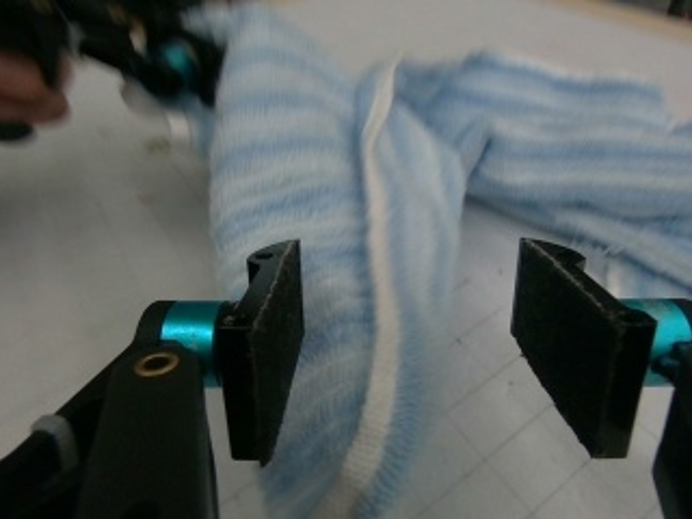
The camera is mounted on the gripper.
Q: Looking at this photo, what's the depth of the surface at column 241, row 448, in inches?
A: 3.0 in
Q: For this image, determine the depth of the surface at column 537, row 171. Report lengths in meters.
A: 0.197 m
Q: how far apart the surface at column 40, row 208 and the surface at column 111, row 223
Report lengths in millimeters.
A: 49 mm
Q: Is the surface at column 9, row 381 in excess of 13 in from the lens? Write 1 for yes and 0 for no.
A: 0
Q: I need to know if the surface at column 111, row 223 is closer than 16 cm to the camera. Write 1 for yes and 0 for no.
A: 0
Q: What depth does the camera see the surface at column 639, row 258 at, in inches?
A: 7.0 in
